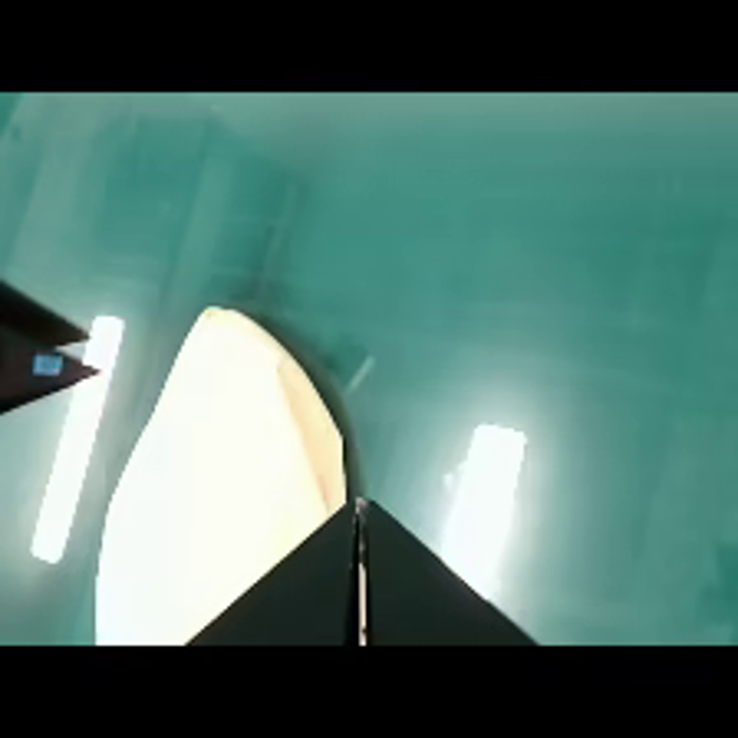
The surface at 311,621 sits 4.3 inches from the camera.
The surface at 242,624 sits 4.3 inches from the camera.
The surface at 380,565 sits 5.5 inches from the camera.
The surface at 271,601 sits 4.6 inches from the camera.
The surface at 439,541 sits 19.7 inches from the camera.
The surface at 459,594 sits 4.8 inches from the camera.
